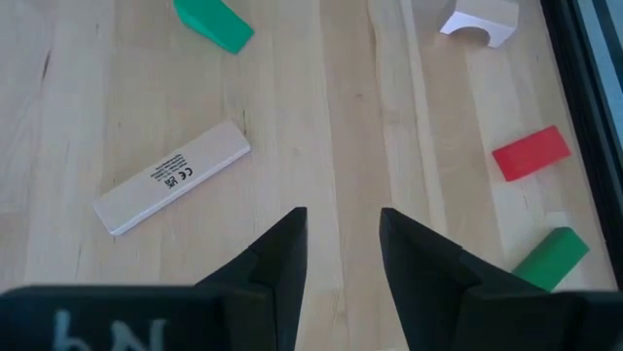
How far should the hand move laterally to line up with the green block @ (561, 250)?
Should be 20.0 centimeters right.
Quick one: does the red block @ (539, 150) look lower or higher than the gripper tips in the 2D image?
In the 2D image, the red block @ (539, 150) appears higher than the gripper tips.
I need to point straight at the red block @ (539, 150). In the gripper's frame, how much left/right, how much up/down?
You'd move 19.5 centimeters right and 2.3 centimeters down.
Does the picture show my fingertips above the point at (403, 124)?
No.
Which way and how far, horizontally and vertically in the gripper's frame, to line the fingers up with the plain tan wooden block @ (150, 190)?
Move 13.1 centimeters left and 3.9 centimeters down.
